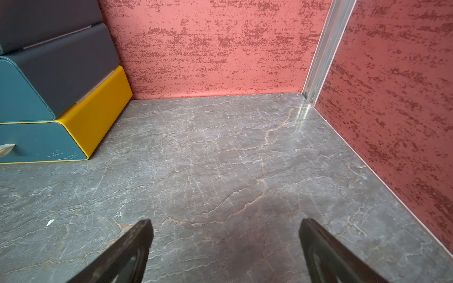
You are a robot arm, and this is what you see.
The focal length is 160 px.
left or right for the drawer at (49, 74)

left

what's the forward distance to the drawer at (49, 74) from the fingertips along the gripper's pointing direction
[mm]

approx. 146 millimeters

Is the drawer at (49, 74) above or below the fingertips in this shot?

above

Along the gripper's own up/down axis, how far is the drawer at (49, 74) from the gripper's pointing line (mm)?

up 67 millimeters

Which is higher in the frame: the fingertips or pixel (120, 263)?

the fingertips

